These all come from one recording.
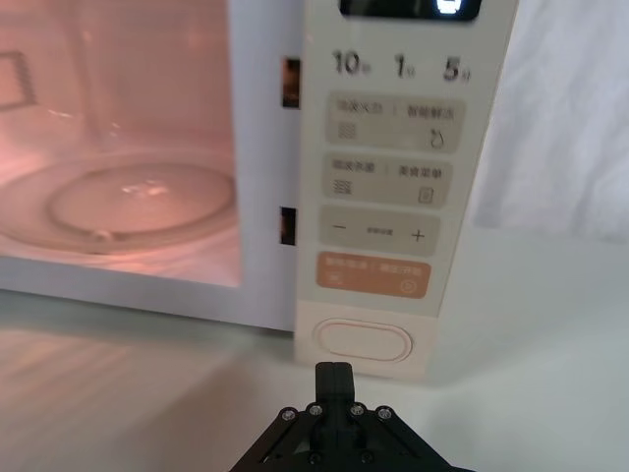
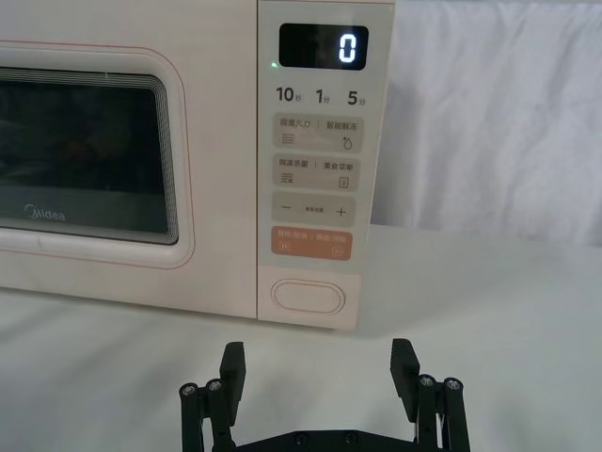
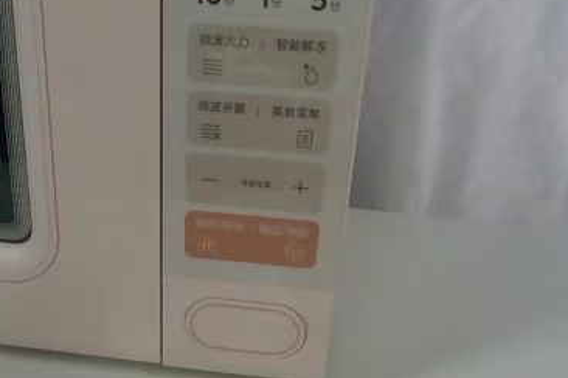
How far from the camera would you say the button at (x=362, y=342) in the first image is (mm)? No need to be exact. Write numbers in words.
two hundred twenty-eight millimetres
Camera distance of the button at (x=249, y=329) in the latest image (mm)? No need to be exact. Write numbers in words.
two hundred eighty-nine millimetres
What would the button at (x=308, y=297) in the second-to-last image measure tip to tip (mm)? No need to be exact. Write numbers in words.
fifty-seven millimetres
